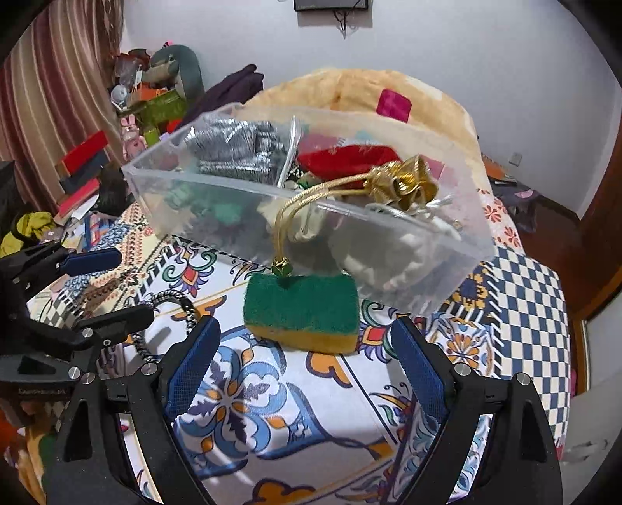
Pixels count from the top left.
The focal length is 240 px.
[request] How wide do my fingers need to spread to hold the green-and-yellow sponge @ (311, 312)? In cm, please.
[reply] 4.2
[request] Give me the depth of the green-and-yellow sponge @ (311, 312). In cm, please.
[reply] 12.4
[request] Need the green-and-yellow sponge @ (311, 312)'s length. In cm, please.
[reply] 6.1
